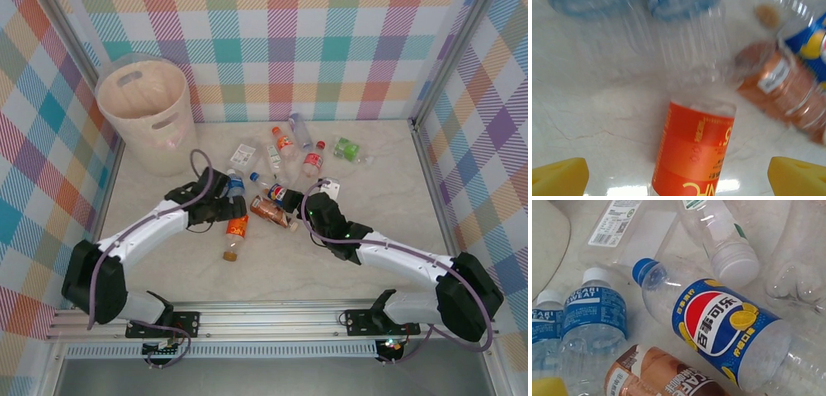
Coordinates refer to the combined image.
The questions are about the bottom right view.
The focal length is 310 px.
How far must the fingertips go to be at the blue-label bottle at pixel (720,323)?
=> Approx. 4.9 inches.
